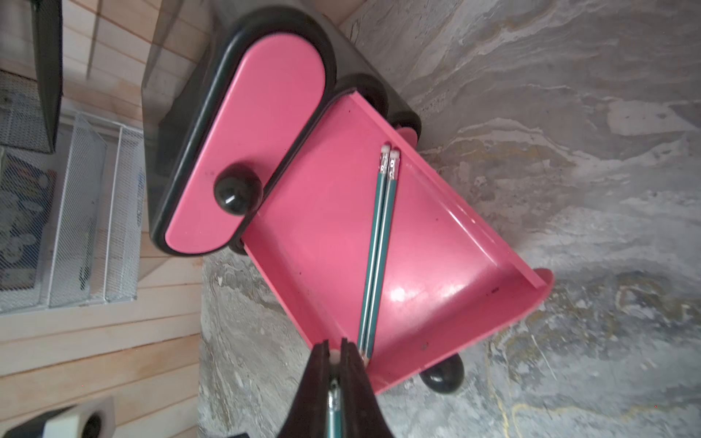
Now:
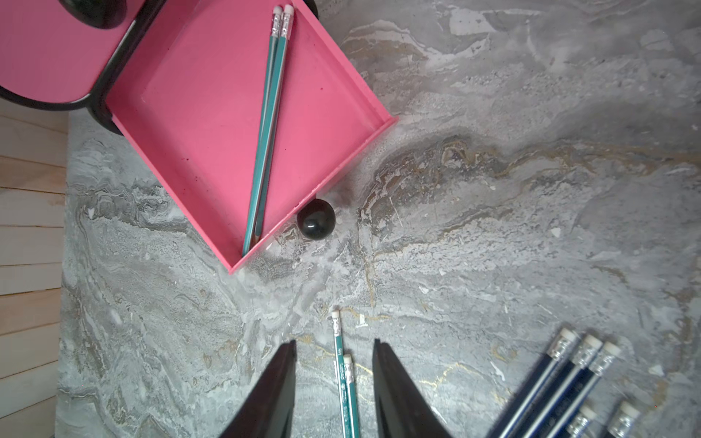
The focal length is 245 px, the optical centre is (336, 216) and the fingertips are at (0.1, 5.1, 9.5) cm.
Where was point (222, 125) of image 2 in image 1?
[332, 248]
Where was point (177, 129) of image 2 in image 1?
[292, 246]
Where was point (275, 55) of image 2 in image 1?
[384, 191]
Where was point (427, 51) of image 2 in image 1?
[574, 155]
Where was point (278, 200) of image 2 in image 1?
[386, 322]
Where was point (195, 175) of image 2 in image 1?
[307, 288]
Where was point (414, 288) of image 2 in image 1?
out of view
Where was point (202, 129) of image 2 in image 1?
[314, 251]
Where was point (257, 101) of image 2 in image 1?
[364, 231]
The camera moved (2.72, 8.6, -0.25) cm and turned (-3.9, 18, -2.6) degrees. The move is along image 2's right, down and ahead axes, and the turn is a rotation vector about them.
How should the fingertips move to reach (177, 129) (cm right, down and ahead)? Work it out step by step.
Match in image 1: (292, 246)
Lens distortion: small, but non-square pixels can throw off triangulation
Estimated depth ≈ 22.1 cm
Right of the camera ≈ -14.3 cm
Down from the camera ≈ -7.3 cm
Offset = (right, down, depth) − fingertips = (-14.3, -7.3, 22.1) − (0.1, 5.1, 9.5) = (-14.4, -12.4, 12.6) cm
Would closing now pinch that exact spot? no
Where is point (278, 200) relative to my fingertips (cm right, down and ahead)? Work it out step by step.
Match in image 1: (386, 322)
Lens distortion: small
With the camera's turn undone = (386, 322) rotated by (3.9, -18, 2.6) degrees = (304, 302)
Disparity in y = 302 − 200 = 102 px
Pixels from centre = 302 − 216 = 86 px
Depth = (focal length × move down − pixels from centre × move ahead) / disparity = (245 × 8.6 − 86 × (-0.25)) / 102 = (2107 − (-21.5)) / 102 = 2128.5 / 102 = 20.9 cm
Right of the camera ≈ -5.0 cm
Down from the camera ≈ -1.2 cm
Offset = (right, down, depth) − fingertips = (-5.0, -1.2, 20.9) − (0.1, 5.1, 9.5) = (-5.1, -6.3, 11.4) cm
Would closing now pinch that exact spot? no
